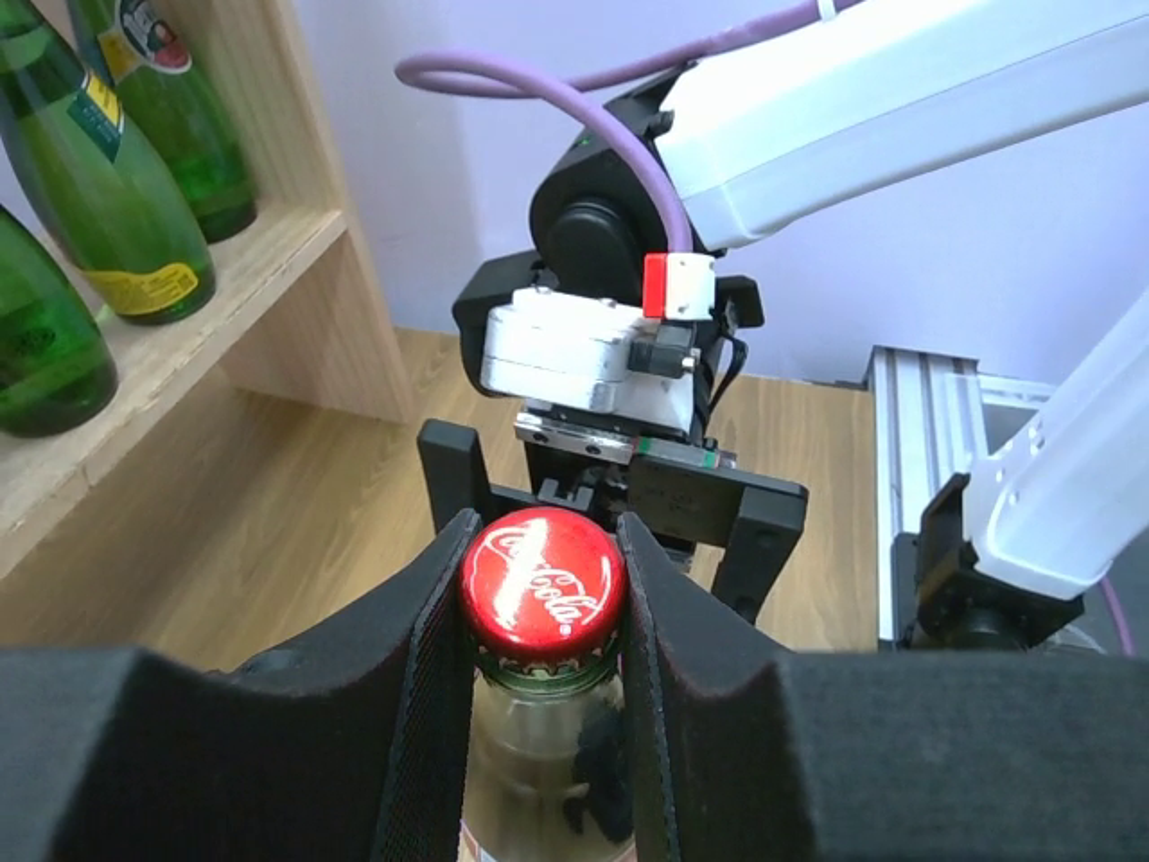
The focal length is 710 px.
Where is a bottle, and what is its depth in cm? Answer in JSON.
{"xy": [101, 189], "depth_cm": 34.2}
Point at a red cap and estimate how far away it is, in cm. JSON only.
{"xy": [544, 573], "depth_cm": 10.9}
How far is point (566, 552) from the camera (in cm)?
11.2
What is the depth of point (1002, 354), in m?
0.630
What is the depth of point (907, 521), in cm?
53.9
